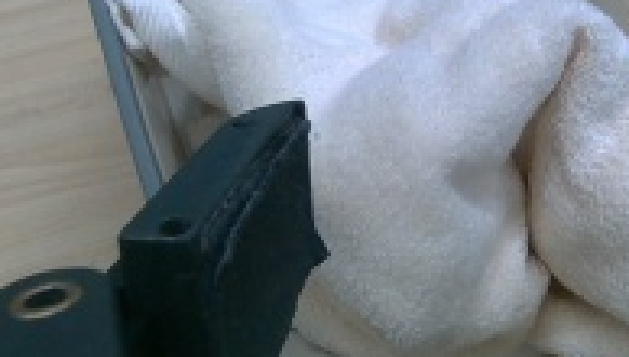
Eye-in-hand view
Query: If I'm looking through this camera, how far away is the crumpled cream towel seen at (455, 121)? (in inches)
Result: 7.4
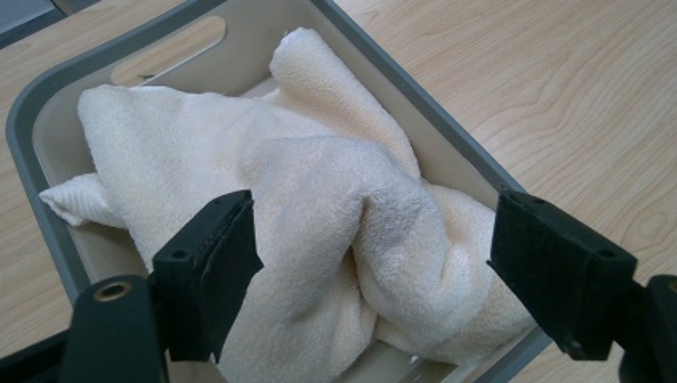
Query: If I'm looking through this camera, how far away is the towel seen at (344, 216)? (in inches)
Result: 5.1
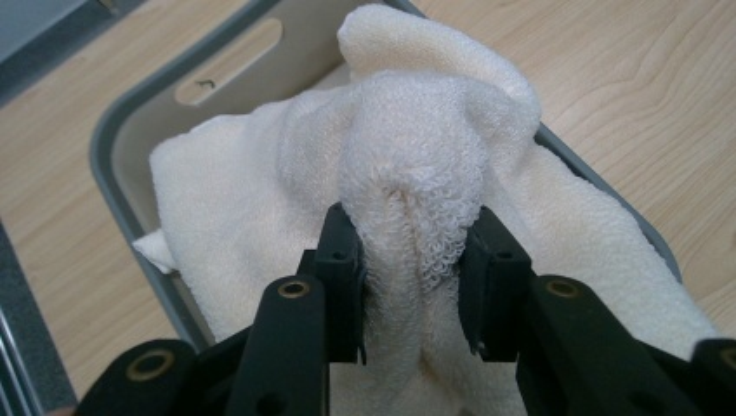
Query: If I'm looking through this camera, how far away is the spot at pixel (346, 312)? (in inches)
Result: 3.1
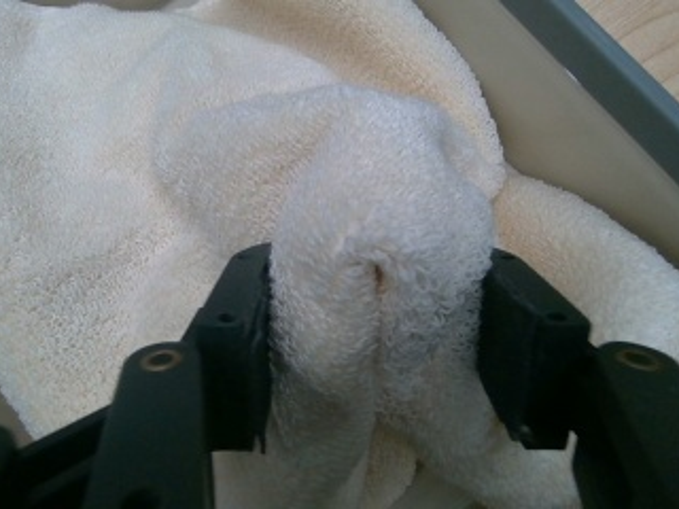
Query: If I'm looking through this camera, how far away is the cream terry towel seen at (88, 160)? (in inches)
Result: 4.9
